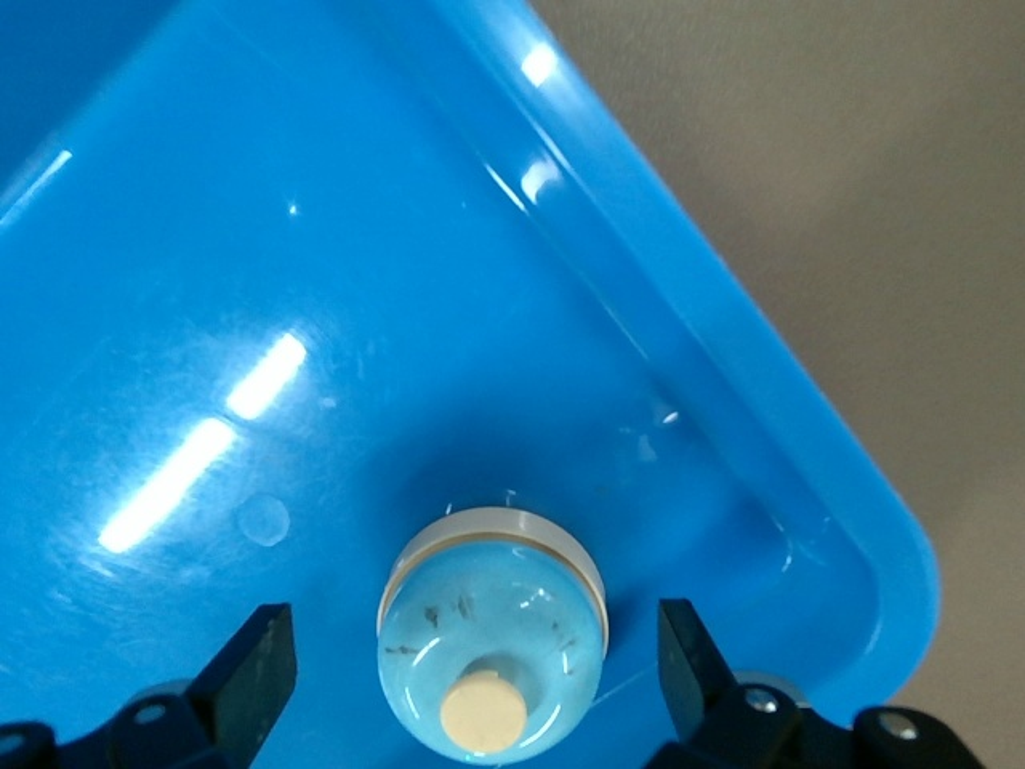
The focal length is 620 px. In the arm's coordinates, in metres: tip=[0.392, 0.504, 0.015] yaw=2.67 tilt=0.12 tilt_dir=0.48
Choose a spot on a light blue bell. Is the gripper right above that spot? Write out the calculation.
Light blue bell: pixel (489, 641)
Spot straight below the gripper: (476, 612)
Offset right in the image ~ 0.006 m
Offset up in the image ~ 0.008 m, after correcting for the viewing angle (in raw pixels, the point is below the landing spot)
Image right, in the arm's axes = (cos(yaw), sin(yaw)) = (cos(2.67), sin(2.67)) = (-0.891, 0.454)
Image up, in the arm's axes = (-sin(yaw), cos(yaw)) = (-0.454, -0.891)
Move = offset right * image right + offset up * image up = 0.006 * (-0.891, 0.454) + 0.008 * (-0.454, -0.891) = (-0.009, -0.004) m
Target = tip + move = (0.392, 0.504) + (-0.009, -0.004) = (0.383, 0.500) m
Distance to move = sqrt((-0.009)**2 + (-0.004)**2) = 0.010 m
Lined up (within 0.02 m)? 0.010 < 0.02, so yes
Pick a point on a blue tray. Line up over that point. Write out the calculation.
Blue tray: pixel (321, 239)
Spot straight below the gripper: (476, 612)
Offset right in the image ~ -0.039 m
Offset up in the image ~ 0.096 m
Image right, in the arm's axes = (cos(yaw), sin(yaw)) = (cos(2.67), sin(2.67)) = (-0.891, 0.454)
Image up, in the arm's axes = (-sin(yaw), cos(yaw)) = (-0.454, -0.891)
Move = offset right * image right + offset up * image up = -0.039 * (-0.891, 0.454) + 0.096 * (-0.454, -0.891) = (-0.009, -0.103) m
Target = tip + move = (0.392, 0.504) + (-0.009, -0.103) = (0.383, 0.401) m
Distance to move = sqrt((-0.009)**2 + (-0.103)**2) = 0.103 m
Lined up to begin with (within 0.02 m)? 0.103 >= 0.02, so no
